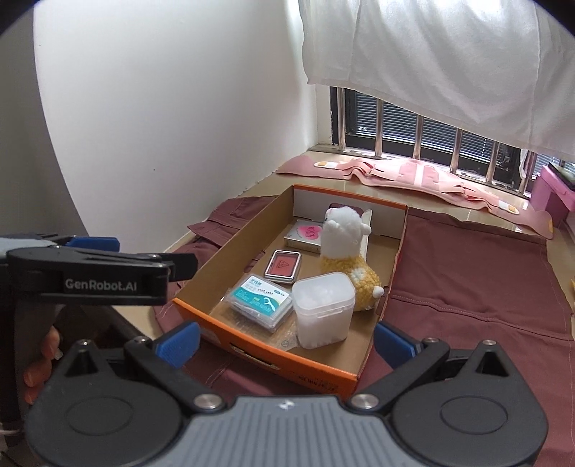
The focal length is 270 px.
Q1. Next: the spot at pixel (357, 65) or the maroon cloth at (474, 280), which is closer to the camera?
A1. The maroon cloth at (474, 280)

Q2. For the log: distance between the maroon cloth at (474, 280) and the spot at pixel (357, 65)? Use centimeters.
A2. 64.6 cm

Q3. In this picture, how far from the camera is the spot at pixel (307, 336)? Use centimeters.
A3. 29.8 cm

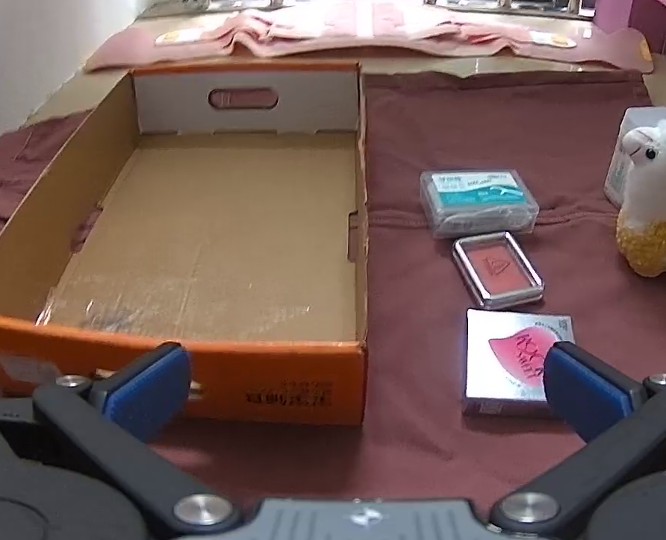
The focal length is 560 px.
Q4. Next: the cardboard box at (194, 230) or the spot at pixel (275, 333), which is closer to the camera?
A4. The spot at pixel (275, 333)

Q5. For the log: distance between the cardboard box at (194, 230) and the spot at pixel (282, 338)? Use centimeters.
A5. 13.2 cm

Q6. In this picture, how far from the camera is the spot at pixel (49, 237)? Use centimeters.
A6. 37.1 cm

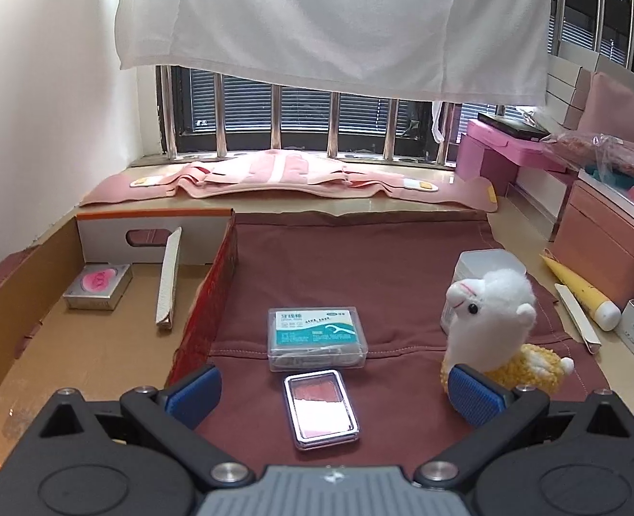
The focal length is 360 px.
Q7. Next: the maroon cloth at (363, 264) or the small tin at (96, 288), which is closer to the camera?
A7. The small tin

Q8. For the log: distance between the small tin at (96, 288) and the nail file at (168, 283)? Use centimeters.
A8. 9.6 cm

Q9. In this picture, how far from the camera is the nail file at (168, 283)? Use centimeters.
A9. 34.6 cm

